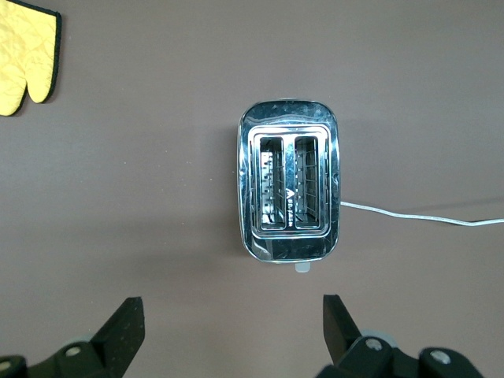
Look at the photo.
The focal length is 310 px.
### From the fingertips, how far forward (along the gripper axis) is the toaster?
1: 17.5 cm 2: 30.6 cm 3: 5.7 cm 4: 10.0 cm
2

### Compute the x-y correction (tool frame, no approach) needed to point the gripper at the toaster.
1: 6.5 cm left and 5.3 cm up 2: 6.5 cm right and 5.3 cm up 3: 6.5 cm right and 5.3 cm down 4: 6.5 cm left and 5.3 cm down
2

